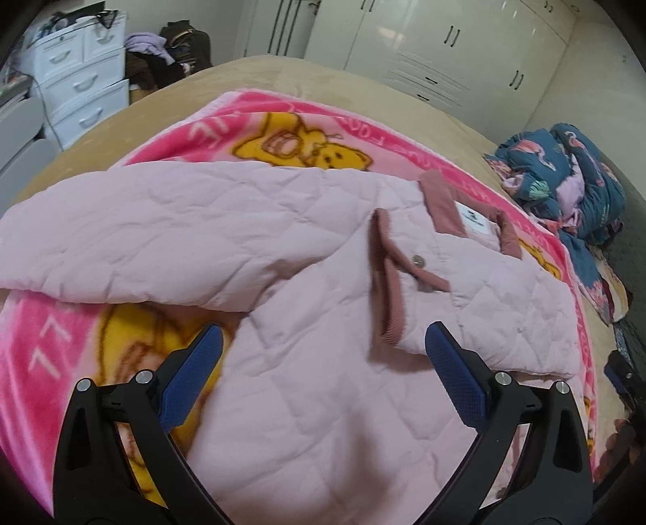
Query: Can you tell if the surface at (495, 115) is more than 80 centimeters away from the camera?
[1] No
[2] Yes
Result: 2
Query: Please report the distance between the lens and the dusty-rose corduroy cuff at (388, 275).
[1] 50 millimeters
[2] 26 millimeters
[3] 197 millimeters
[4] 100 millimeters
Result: 3
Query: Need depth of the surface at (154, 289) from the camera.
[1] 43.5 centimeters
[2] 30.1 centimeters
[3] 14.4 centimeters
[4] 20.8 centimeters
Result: 3
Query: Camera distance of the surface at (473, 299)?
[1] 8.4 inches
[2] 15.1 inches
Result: 1
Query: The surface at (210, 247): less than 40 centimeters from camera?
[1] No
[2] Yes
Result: 2
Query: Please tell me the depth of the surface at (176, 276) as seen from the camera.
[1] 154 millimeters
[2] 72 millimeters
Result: 1
